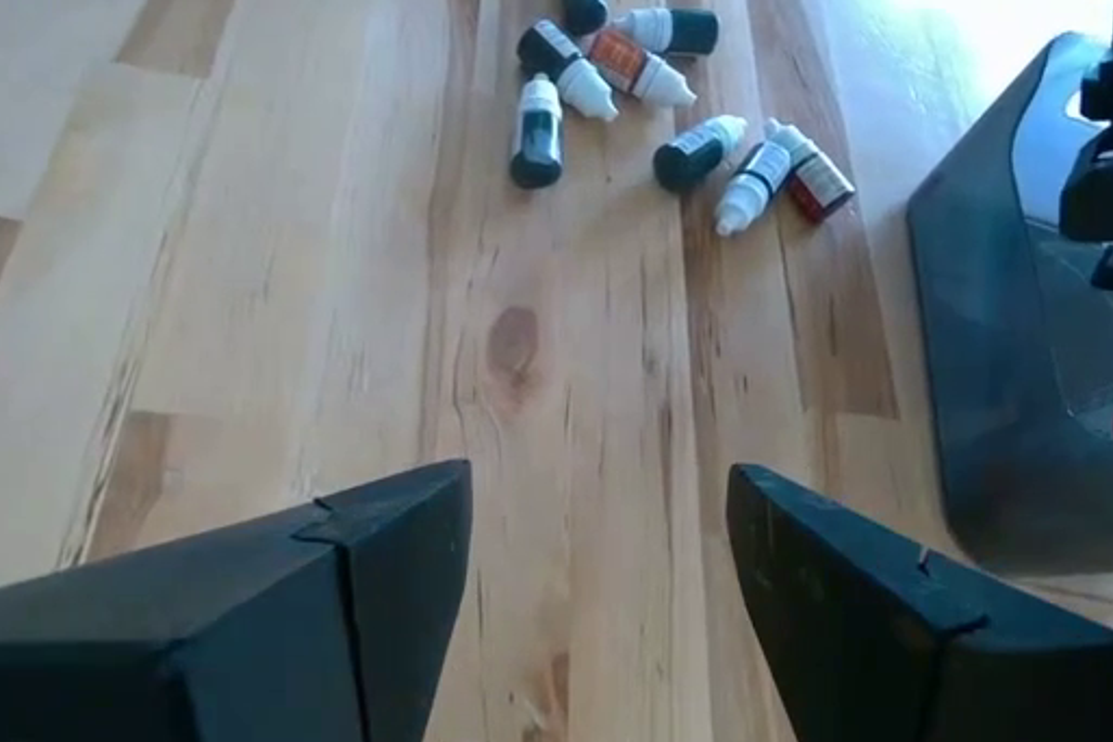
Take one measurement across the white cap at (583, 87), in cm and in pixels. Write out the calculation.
Physical span ≈ 2.7 cm
Opposite edges: (565, 69), (614, 119)
Span in the image = √((614 − 565)² + (119 − 69)²) = 70 px
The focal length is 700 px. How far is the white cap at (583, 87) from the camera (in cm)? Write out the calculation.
Distance from the camera = focal length × physical span ÷ span in the image = 700 × 2.7 ÷ 70 = 27.0 cm
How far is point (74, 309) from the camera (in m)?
0.206
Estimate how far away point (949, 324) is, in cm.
27.1
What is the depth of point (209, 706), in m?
0.038
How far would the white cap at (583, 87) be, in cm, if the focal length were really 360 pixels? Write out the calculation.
Distance from the camera = focal length × physical span ÷ span in the image = 360 × 2.7 ÷ 70 = 13.9 cm
